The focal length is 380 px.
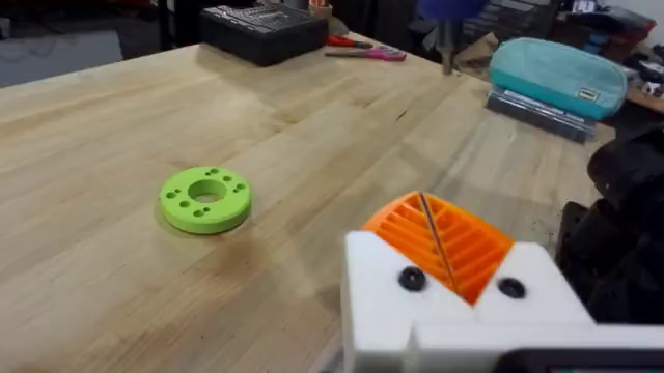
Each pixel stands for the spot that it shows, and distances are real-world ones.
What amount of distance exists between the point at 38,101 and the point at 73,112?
0.052 metres

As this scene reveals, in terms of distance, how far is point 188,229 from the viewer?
1.175ft

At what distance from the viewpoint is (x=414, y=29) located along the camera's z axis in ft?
4.609

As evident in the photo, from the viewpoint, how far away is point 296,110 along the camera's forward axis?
0.602m

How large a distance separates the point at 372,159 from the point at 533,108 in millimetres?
381

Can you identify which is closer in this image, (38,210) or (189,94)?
(38,210)

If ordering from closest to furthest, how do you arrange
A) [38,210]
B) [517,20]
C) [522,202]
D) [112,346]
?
[112,346] → [38,210] → [522,202] → [517,20]

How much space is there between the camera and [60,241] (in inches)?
13.06

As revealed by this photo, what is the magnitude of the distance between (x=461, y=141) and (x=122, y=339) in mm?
534

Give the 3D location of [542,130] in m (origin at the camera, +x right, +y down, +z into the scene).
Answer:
(0.400, -0.113, 0.710)

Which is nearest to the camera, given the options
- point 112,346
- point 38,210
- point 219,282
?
point 112,346

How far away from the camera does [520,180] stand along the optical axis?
0.553 metres

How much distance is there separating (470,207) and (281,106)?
32.3cm

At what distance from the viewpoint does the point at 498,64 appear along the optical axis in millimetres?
740

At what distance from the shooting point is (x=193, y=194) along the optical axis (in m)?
0.395

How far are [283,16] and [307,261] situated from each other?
1.964 feet

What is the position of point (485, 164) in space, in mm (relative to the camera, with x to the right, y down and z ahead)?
(236, -40, 571)

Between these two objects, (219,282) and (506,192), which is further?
(506,192)

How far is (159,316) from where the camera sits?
29.4cm

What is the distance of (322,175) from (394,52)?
0.540 meters

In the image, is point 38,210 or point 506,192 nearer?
point 38,210

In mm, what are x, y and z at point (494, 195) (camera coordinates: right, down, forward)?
(223, 7, 510)

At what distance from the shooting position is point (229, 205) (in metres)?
0.375
